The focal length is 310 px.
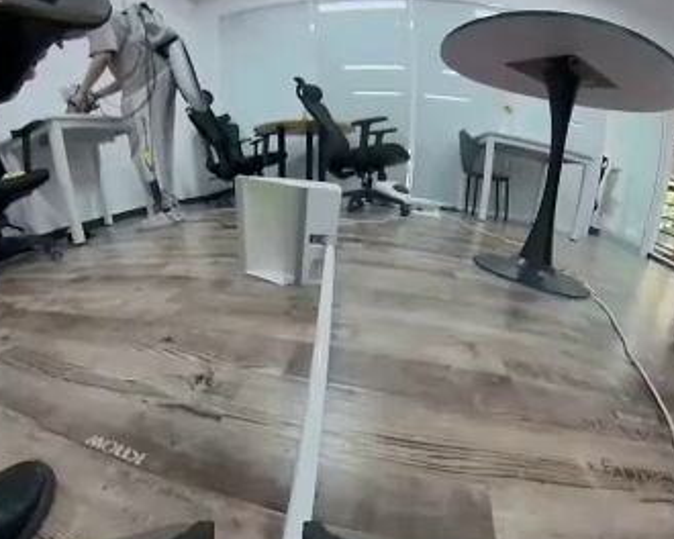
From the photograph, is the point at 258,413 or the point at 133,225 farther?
the point at 133,225

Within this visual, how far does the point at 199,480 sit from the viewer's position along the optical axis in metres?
0.22

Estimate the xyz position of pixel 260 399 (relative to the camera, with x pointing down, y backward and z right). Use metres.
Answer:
(0.155, -0.343, -0.090)

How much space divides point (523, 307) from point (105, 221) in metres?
2.83

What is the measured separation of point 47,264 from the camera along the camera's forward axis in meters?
1.06

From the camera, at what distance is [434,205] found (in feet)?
12.31

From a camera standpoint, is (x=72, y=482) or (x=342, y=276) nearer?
(x=72, y=482)

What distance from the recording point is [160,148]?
5.656 feet

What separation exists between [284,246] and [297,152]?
3300mm

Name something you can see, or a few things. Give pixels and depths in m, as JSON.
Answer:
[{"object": "white long-handled plastic dustpan", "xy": [286, 233], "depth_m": 0.700}]

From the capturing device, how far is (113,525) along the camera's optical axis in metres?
0.15

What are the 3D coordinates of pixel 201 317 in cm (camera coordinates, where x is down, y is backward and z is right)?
(8.3, -55.3, -25.9)

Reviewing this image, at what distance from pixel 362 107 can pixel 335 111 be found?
296mm

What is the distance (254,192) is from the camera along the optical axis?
69.5 cm

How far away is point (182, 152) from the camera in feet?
10.96

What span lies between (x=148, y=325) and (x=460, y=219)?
2.53m

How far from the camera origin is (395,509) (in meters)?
0.22

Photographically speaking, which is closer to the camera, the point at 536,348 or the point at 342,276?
the point at 536,348
